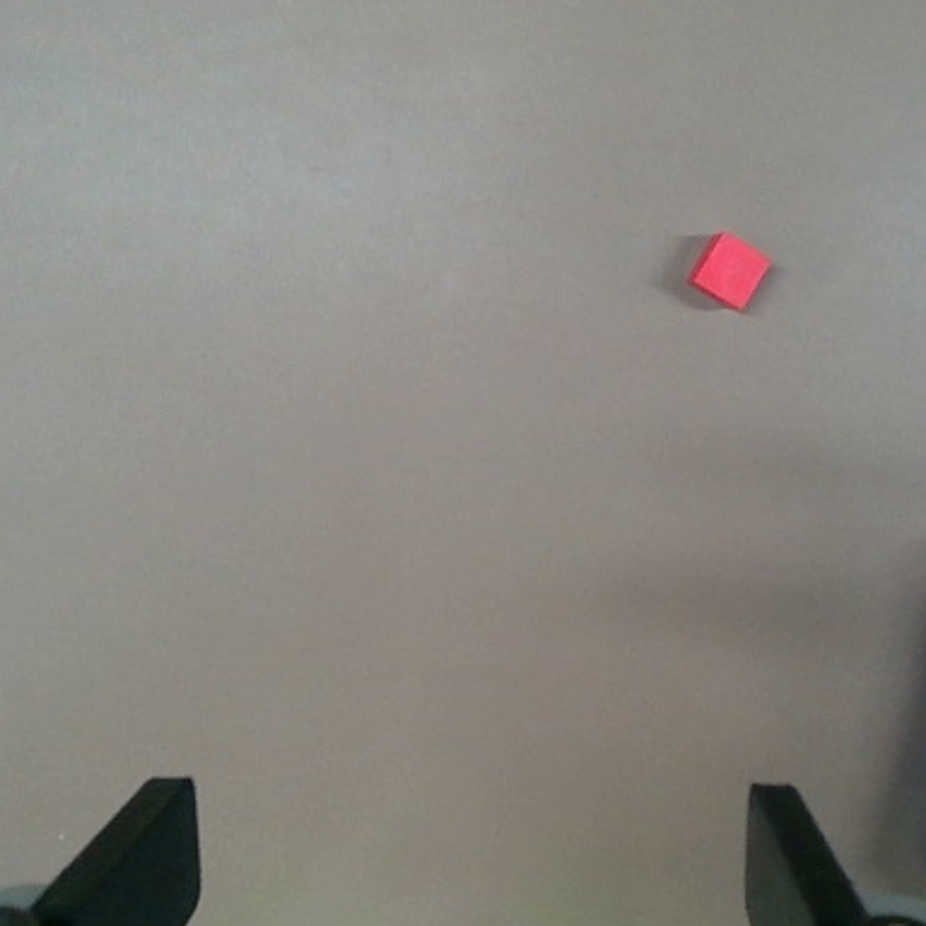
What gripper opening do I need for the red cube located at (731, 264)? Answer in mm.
39
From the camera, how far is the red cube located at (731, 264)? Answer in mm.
580
